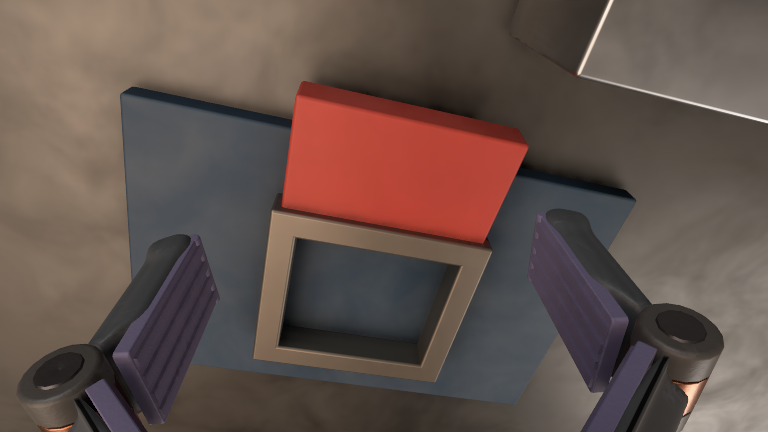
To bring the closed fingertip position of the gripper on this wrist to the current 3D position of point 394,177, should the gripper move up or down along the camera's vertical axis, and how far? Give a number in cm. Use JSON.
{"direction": "up", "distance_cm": 3.2}

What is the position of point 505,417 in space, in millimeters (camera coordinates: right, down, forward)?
(110, 182, 406)

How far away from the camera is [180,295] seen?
11.4cm

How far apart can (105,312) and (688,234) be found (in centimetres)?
41.4

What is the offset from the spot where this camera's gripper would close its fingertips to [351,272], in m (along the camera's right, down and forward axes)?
(-0.018, 0.026, 0.160)

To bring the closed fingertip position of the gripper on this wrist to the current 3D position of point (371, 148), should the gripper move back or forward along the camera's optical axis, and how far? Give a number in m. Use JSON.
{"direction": "forward", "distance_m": 0.093}

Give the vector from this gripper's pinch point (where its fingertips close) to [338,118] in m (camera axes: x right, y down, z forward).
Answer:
(-0.018, -0.059, 0.083)

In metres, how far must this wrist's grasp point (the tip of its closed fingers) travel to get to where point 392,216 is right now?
0.12

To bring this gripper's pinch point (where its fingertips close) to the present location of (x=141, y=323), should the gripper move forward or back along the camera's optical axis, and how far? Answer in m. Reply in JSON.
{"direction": "back", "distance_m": 0.037}

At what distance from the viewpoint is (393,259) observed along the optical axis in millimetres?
291

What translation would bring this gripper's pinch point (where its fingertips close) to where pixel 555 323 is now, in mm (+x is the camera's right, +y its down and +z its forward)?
(50, 17, -15)

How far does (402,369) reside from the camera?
1.029ft

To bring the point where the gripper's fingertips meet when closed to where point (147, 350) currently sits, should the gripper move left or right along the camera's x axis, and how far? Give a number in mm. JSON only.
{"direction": "left", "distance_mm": 47}

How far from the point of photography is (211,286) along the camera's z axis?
133 millimetres

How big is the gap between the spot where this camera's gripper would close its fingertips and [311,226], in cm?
12.0

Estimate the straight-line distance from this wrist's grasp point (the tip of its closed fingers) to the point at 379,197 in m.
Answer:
0.11

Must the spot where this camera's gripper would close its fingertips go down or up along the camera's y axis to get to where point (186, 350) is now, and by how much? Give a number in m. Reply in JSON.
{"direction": "down", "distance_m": 0.023}

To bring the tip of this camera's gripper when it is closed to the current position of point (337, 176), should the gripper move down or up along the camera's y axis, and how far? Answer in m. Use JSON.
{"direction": "up", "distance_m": 0.032}

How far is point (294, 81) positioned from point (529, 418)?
1.160 feet

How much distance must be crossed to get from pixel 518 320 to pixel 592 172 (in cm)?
11.6
